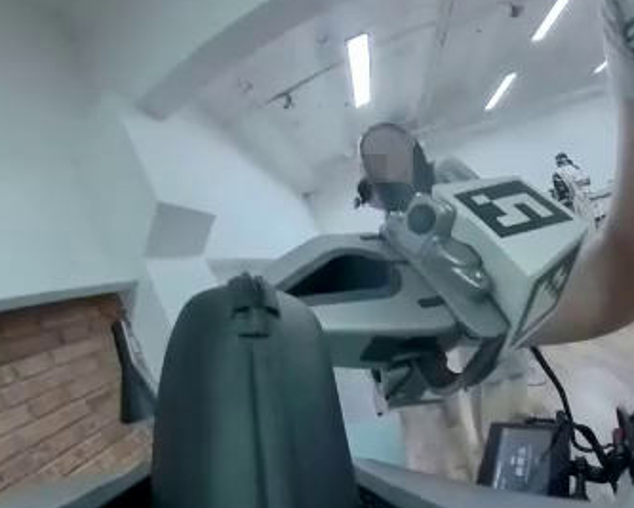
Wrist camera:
Question: is the spot at pixel (x=158, y=214) more distant from the lens than the spot at pixel (x=240, y=312)
Answer: yes

Question: Quick one: the spot at pixel (x=52, y=417) or the spot at pixel (x=46, y=335), which is farther out from the camera? Tell me briefly.
Answer: The spot at pixel (x=46, y=335) is farther.

Question: distance camera the spot at pixel (x=320, y=278)
Give it in centimeters. Tell me briefly.
Answer: Roughly 17.7 cm.

Question: Distance of the spot at pixel (x=134, y=174) from the lens? Give it in centimeters. Tell me briefly.
Answer: About 104.3 cm from the camera.

